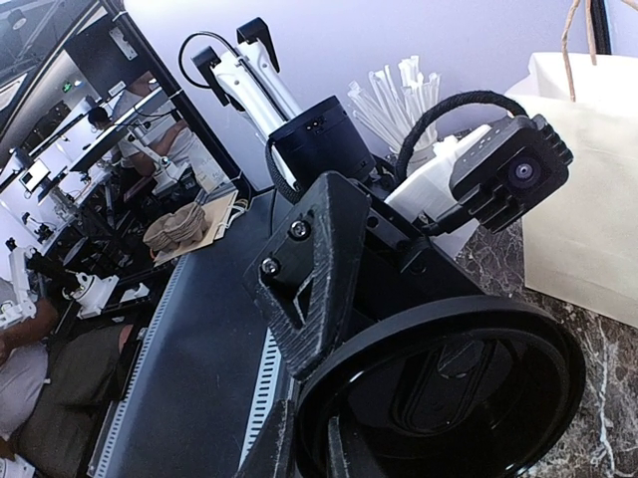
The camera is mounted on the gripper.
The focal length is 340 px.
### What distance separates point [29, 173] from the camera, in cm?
Its depth is about 254.4 cm.

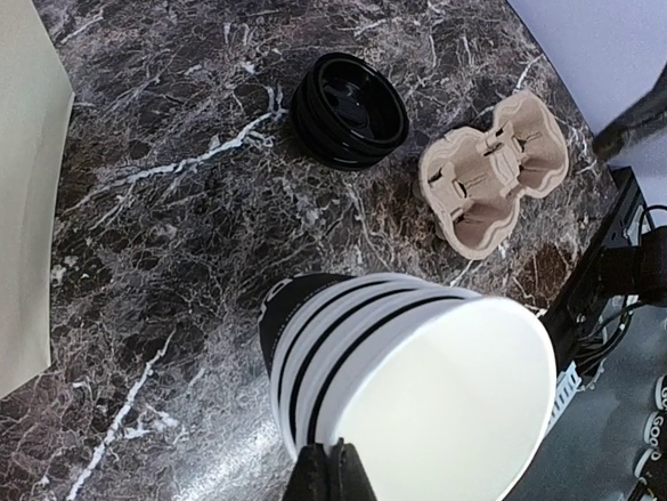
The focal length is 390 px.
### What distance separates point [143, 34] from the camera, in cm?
Its depth is about 26.8 cm.

